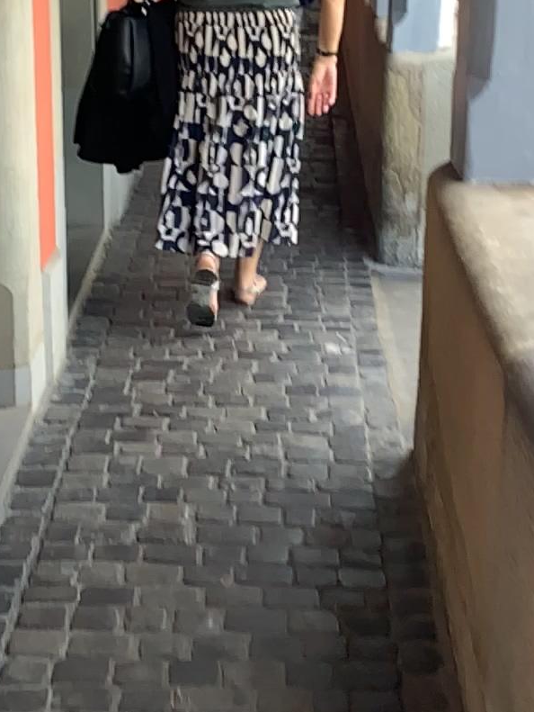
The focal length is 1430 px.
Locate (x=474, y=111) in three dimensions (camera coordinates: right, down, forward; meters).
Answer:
(0.46, -0.54, 3.12)

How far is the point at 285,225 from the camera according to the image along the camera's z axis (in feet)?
14.3

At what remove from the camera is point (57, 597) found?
2878mm

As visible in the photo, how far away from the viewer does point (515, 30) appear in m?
3.01

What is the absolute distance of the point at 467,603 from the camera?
7.86ft

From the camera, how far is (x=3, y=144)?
135 inches

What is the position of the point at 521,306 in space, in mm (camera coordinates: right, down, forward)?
(411, -79, 2305)

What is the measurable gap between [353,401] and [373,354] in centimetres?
35

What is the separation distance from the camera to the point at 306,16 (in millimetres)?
4225

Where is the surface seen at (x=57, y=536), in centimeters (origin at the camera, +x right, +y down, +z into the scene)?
(-45, 39, 312)

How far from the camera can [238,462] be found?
3481 millimetres

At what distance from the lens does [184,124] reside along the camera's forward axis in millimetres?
4251

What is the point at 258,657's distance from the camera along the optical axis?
8.85ft
